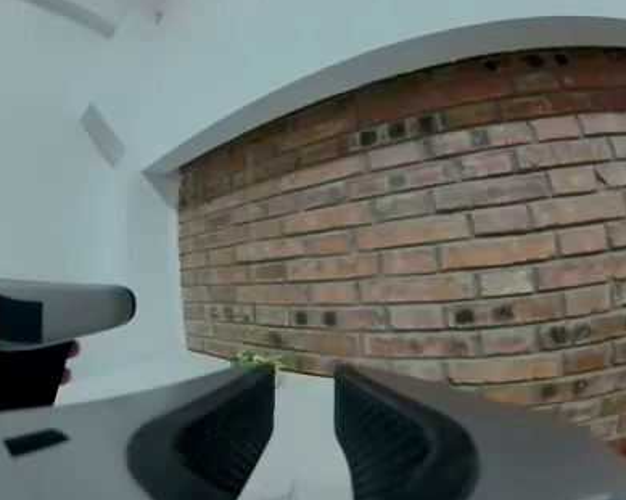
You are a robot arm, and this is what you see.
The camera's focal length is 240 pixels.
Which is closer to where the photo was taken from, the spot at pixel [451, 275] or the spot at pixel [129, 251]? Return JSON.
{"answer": "spot at pixel [451, 275]"}

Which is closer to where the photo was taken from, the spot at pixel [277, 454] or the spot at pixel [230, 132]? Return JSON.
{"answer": "spot at pixel [277, 454]"}

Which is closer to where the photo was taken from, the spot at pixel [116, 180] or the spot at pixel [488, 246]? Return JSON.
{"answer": "spot at pixel [488, 246]"}

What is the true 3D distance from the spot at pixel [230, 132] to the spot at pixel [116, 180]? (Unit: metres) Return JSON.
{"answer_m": 0.512}

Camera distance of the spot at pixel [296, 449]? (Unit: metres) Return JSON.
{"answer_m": 0.313}

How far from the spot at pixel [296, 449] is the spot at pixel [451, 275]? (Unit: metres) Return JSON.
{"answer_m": 0.413}

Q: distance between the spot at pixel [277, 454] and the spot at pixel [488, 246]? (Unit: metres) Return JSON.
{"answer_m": 0.514}

